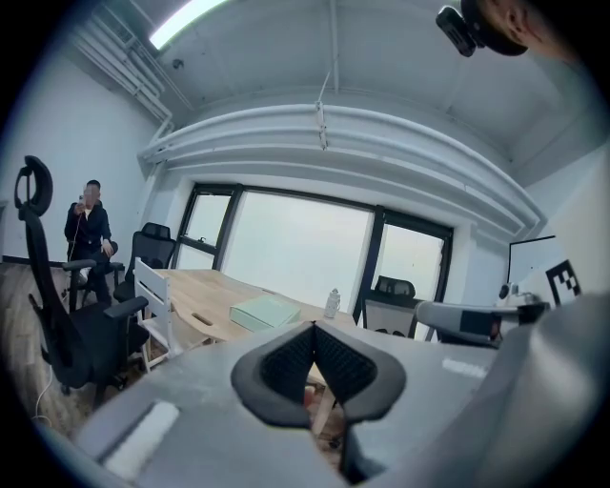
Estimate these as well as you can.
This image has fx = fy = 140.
Q1. At what distance from the camera does the surface at 401,291 appear?
A1. 103 centimeters.

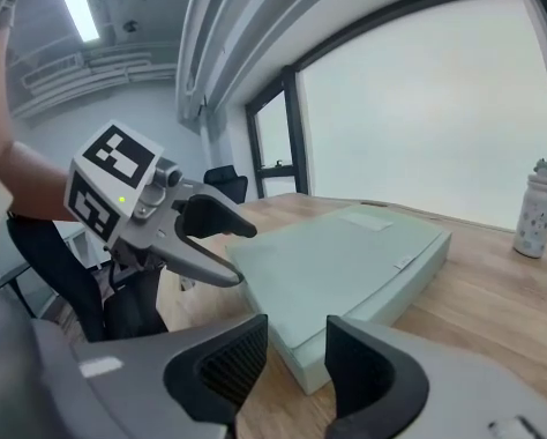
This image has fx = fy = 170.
Q2. At what distance from the camera does the surface at 178,88 appear?
A2. 164 centimeters.

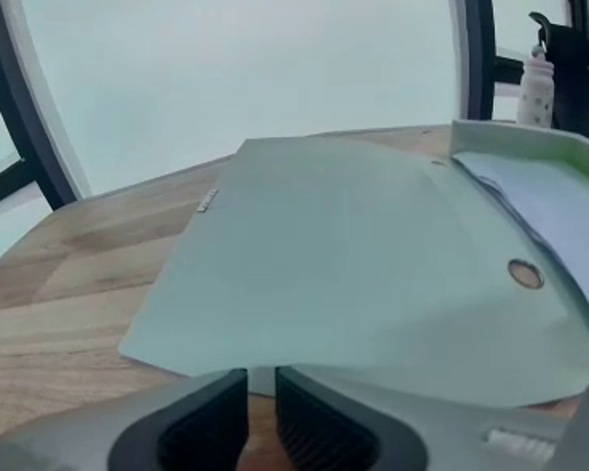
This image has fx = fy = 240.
Q3. At what distance from the camera does the surface at 182,80 appear?
A3. 65 centimeters.

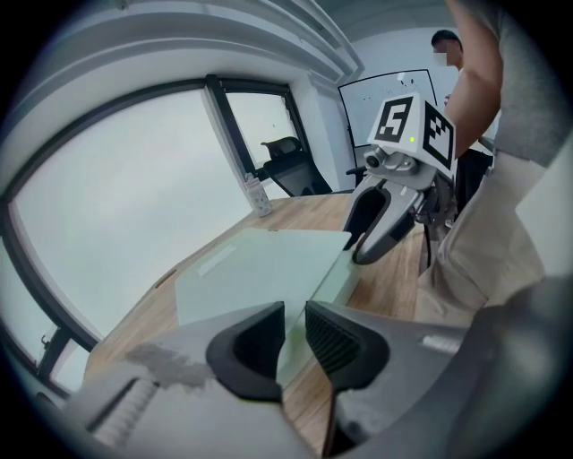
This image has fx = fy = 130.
Q4. At what distance from the camera does the surface at 227,250 appear?
A4. 27 centimeters.

